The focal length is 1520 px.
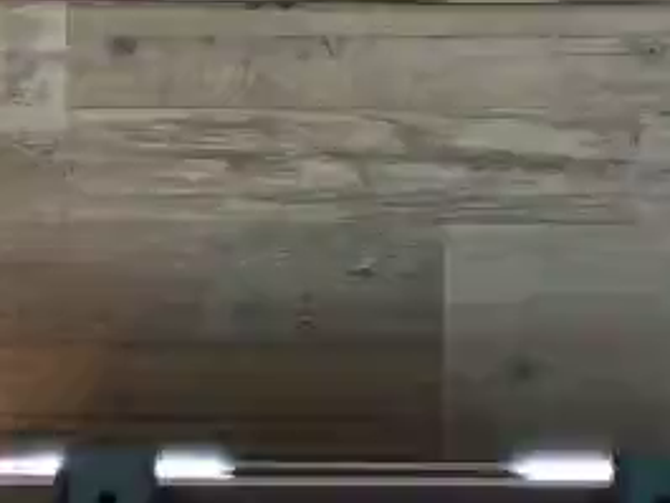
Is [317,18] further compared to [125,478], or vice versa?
[317,18]

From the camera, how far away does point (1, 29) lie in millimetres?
1001

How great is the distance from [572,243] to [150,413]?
0.300 m

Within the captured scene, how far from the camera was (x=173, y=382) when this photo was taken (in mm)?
1004

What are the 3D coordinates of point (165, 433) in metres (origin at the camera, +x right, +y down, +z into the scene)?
(-0.112, 0.121, 1.005)

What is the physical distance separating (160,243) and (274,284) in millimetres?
80

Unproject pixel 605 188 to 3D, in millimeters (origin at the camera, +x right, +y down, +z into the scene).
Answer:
(177, -41, 1004)

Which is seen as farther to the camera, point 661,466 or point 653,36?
point 653,36

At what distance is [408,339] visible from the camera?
3.296 ft

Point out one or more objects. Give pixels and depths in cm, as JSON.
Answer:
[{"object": "grey plank floor", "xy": [206, 231], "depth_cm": 100.3}]

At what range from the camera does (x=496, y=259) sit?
1.004 metres

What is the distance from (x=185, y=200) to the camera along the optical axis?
1003 mm

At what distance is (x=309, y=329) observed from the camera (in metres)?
1.004

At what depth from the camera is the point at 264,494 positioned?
0.666 m

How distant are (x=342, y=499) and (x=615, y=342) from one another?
0.386 metres

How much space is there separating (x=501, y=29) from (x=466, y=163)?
3.56 inches

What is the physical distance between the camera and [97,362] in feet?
3.294
